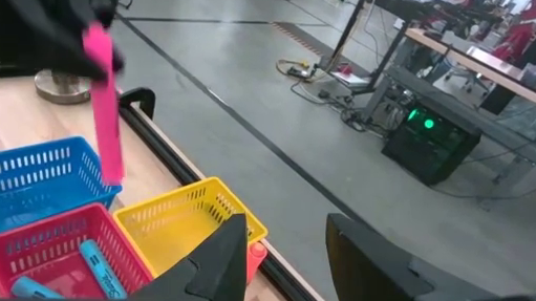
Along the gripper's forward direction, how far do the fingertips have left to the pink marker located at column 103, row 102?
Around 14.3 centimetres to go.
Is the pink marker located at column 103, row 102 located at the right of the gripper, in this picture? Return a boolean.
false
